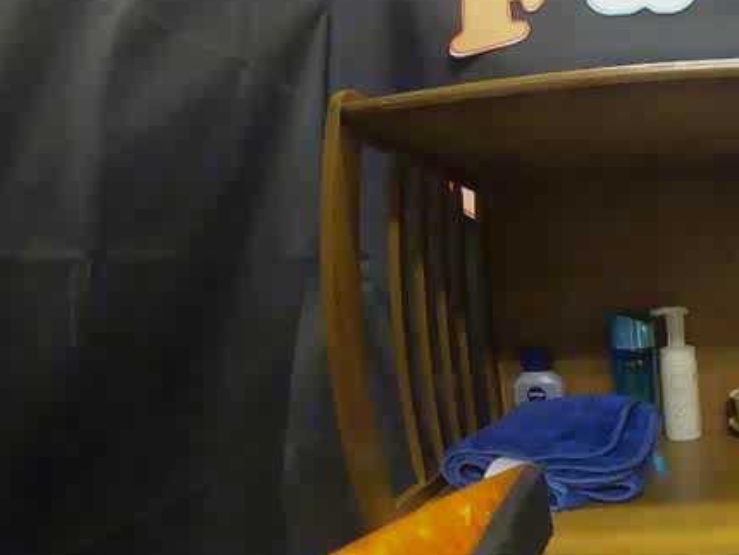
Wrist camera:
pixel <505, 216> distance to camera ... 71.2 centimetres
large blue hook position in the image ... no large blue hook in view
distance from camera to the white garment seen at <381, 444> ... no white garment in view
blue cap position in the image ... <538, 378>
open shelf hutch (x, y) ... <693, 85>
